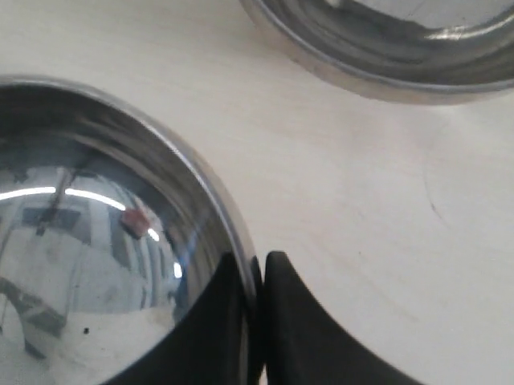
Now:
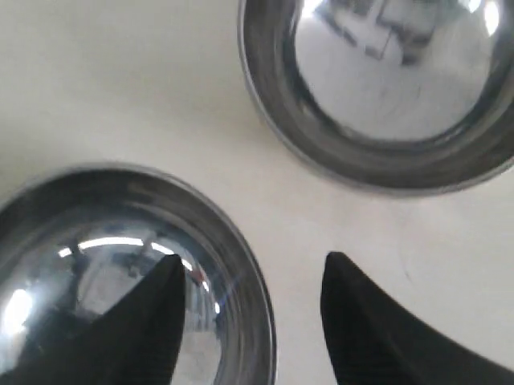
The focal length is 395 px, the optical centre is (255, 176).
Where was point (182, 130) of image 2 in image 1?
[145, 35]
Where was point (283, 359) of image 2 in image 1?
hidden
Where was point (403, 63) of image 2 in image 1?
out of view
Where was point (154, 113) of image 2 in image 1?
[107, 13]
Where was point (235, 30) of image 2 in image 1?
out of view
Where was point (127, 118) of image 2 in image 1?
[72, 20]
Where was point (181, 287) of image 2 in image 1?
on the gripper
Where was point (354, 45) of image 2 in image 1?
out of view
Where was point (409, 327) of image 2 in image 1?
on the gripper
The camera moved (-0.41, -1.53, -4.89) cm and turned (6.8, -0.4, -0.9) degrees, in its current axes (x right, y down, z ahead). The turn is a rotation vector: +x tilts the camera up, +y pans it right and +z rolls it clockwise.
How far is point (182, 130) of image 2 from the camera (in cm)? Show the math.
Match in image 1: (145, 35)
Lens distortion: small
Corrected for the turn = (145, 35) rotated by (-6.8, 0.4, 0.9) degrees = (153, 85)
Shift in y = 85 - 130 = -45 px
Pixels from centre = 85 - 176 = -91 px
Depth = (focal length * move down - pixels from centre * move ahead) / shift = (395 * (-1.53) - (-91) * (-4.89)) / (-45) = (-604.35 - 444.99) / (-45) = -1049.34 / (-45) = 23.3 cm
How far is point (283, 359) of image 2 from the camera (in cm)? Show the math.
Match in image 1: hidden, so can't triangulate
Depth by eye ~ 21.3 cm
